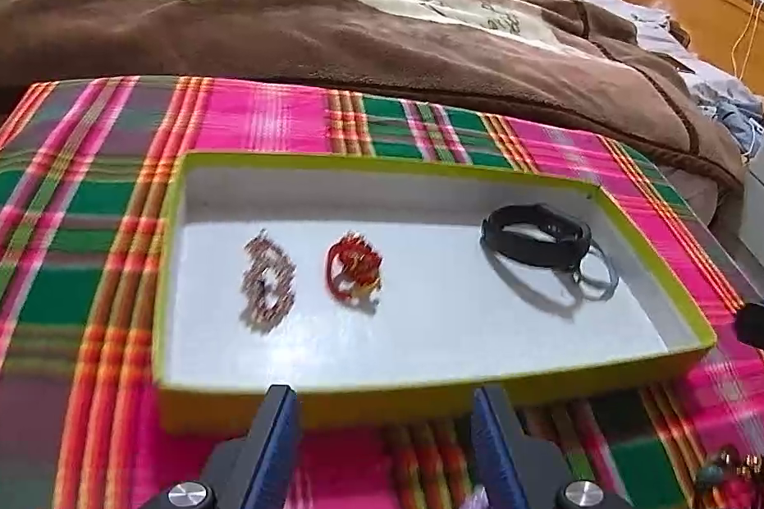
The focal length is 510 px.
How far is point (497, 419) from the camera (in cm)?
10.0
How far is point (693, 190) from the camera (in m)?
0.905
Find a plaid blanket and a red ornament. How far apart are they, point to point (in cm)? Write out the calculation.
Plaid blanket: at (11, 317), depth ≈ 18.3 cm
Red ornament: at (353, 268), depth ≈ 25.1 cm
Offset in the image plane ≈ 15.7 cm
Depth offset = 25.1 − 18.3 = 6.8 cm
Straight-line distance = √(offset in the image plane² + depth offset²) = √(15.7² + 6.8²) = 17.1 cm
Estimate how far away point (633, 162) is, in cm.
47.8
